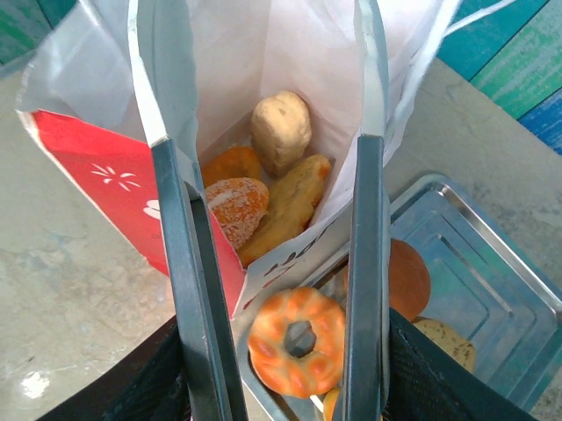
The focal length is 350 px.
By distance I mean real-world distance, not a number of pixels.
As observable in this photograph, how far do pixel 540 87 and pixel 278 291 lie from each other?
464mm

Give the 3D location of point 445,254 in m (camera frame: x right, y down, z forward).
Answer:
(0.201, 0.057, 0.419)

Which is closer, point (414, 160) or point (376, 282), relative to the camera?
point (376, 282)

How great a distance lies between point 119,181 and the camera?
0.156 metres

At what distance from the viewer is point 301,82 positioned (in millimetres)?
317

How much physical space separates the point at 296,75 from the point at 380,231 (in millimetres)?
263

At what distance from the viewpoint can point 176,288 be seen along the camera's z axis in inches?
3.17

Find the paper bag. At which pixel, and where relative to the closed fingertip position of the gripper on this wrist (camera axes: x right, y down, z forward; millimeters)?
[97, 167], offset (-80, -50, 51)

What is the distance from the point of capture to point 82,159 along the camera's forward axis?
0.462ft

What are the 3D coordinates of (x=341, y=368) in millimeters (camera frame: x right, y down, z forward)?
(59, 158, 337)

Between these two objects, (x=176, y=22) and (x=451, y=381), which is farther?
(x=176, y=22)

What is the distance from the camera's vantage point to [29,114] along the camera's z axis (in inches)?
4.95

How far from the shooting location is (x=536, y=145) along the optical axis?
50.4 centimetres

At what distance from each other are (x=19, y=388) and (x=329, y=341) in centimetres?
29.0

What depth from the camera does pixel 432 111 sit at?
495mm

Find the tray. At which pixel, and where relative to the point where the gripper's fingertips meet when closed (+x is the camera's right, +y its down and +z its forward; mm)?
(479, 254), offset (246, 25, 331)

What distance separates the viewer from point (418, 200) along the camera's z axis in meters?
0.438

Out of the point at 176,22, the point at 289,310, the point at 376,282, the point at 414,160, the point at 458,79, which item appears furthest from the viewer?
the point at 458,79
